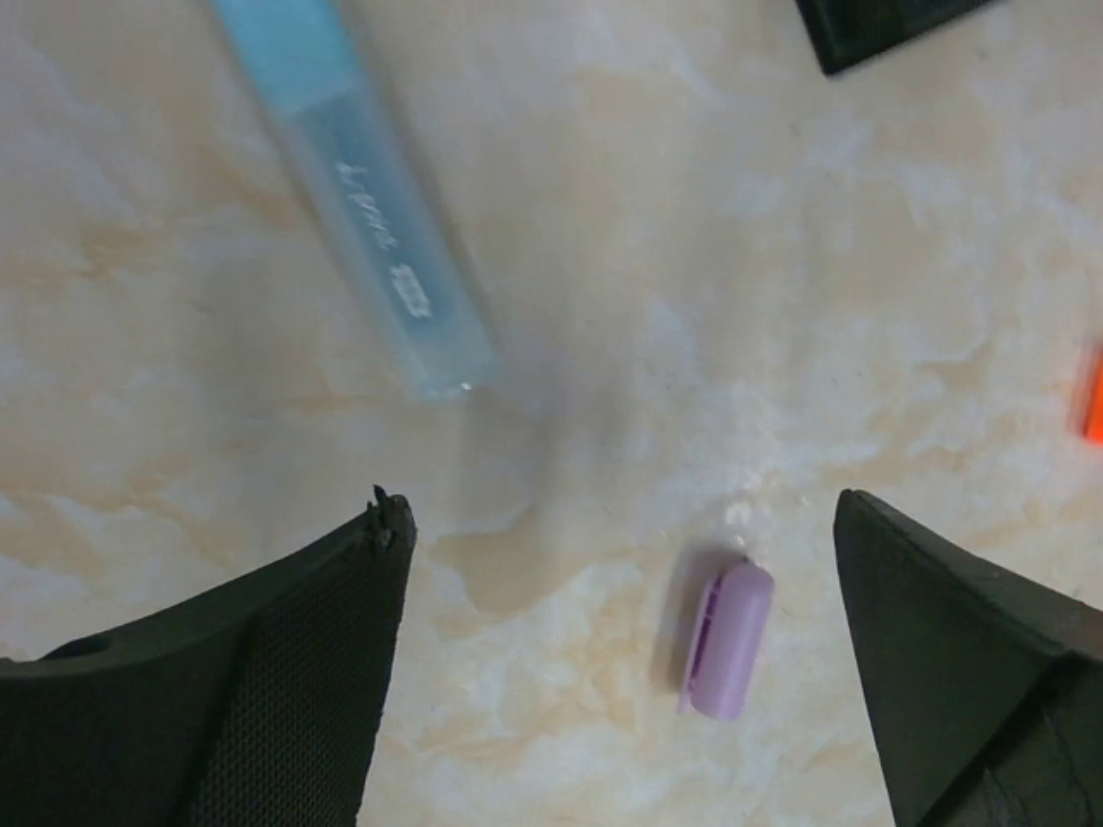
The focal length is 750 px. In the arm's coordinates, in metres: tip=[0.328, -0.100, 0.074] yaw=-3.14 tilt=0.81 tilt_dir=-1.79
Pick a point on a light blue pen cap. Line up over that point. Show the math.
Light blue pen cap: pixel (290, 35)
Spot straight below the gripper: (581, 465)
Offset right in the picture ≈ -0.068 m
Offset up in the picture ≈ 0.100 m
Picture right, in the arm's axes = (cos(yaw), sin(yaw)) = (cos(-3.14), sin(-3.14)) = (-1.000, -0.002)
Picture up, in the arm's axes = (-sin(yaw), cos(yaw)) = (0.002, -1.000)
Move = offset right × picture right + offset up × picture up = -0.068 × (-1.000, -0.002) + 0.100 × (0.002, -1.000) = (0.068, -0.100) m
Target = tip + move = (0.328, -0.100) + (0.068, -0.100) = (0.396, -0.200) m
Length of the move = √(0.068² + (-0.100)²) = 0.121 m
Lined up before moving (within 0.02 m)? 0.121 ≥ 0.02, so no
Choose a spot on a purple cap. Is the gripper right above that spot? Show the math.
Purple cap: pixel (741, 590)
Spot straight below the gripper: (581, 465)
Offset right in the picture ≈ 0.042 m
Offset up in the picture ≈ -0.033 m
Picture right, in the arm's axes = (cos(yaw), sin(yaw)) = (cos(-3.14), sin(-3.14)) = (-1.000, -0.002)
Picture up, in the arm's axes = (-sin(yaw), cos(yaw)) = (0.002, -1.000)
Move = offset right × picture right + offset up × picture up = 0.042 × (-1.000, -0.002) + (-0.033) × (0.002, -1.000) = (-0.042, 0.033) m
Target = tip + move = (0.328, -0.100) + (-0.042, 0.033) = (0.286, -0.067) m
Length of the move = √((-0.042)² + 0.033²) = 0.053 m
Lined up (within 0.02 m)? 0.053 ≥ 0.02, so no
